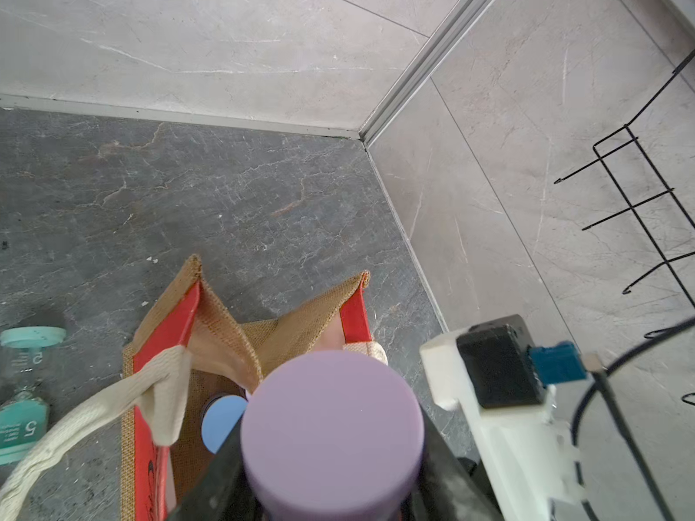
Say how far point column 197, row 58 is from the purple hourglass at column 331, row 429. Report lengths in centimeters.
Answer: The distance is about 50 centimeters.
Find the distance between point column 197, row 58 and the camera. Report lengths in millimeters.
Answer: It's 401 millimeters away.
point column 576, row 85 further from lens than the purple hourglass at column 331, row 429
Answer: Yes.
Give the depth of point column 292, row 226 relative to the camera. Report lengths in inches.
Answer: The depth is 20 inches.
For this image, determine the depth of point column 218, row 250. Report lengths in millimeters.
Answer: The camera is 412 millimeters from point column 218, row 250.
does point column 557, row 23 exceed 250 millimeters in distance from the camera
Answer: Yes.
